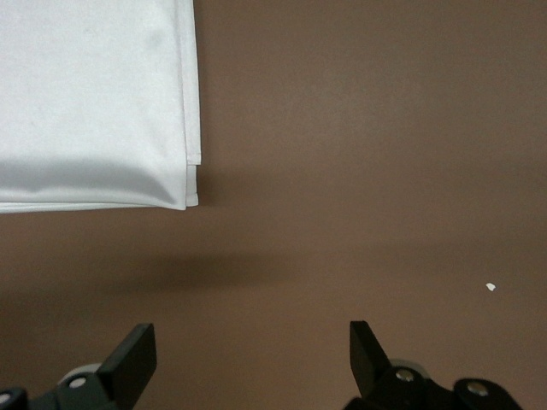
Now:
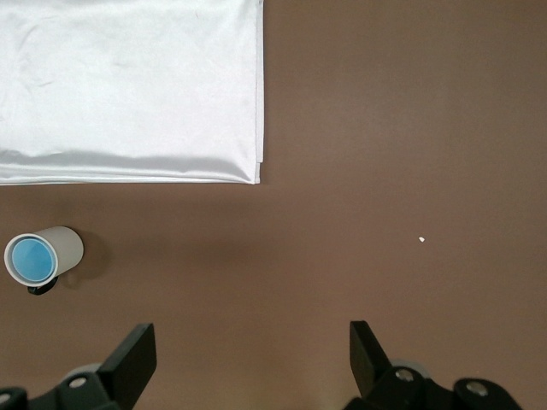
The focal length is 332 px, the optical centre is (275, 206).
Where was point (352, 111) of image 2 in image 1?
[369, 59]
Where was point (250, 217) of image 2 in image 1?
[183, 270]
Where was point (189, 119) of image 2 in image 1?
[36, 79]
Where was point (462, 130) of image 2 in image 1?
out of view
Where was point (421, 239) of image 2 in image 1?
[490, 287]
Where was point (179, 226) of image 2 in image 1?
[42, 297]
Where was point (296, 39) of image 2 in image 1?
out of view
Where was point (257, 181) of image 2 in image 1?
[192, 202]
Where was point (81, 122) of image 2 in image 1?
out of view
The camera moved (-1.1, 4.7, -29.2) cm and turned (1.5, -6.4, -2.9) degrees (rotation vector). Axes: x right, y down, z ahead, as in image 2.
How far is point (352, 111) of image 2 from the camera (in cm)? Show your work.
Same point in image 1: (369, 59)
Lens distortion: small
With the camera's turn undone = (369, 59) rotated by (-1.5, 6.4, 2.9) degrees = (417, 70)
Disparity in x = 417 - 352 = 65 px
Pixels from centre = 417 - 275 = 142 px
Depth = (focal length * move right - pixels from centre * move ahead) / disparity = (332 * (-1.1) - 142 * (-29.2)) / 65 = (-365.2 - (-4146.4)) / 65 = 3781.2 / 65 = 58.2 cm
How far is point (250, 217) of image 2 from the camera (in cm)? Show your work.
Same point in image 1: (183, 270)
Lens distortion: small
With the camera's turn undone = (183, 270) rotated by (-1.5, 6.4, 2.9) degrees = (218, 274)
Disparity in y = 274 - 217 = 57 px
Pixels from centre = 274 - 206 = 68 px
Depth = (focal length * move down - pixels from centre * move ahead) / disparity = (332 * 4.7 - 68 * (-29.2)) / 57 = (1560.4 - (-1985.6)) / 57 = 3546 / 57 = 62.2 cm
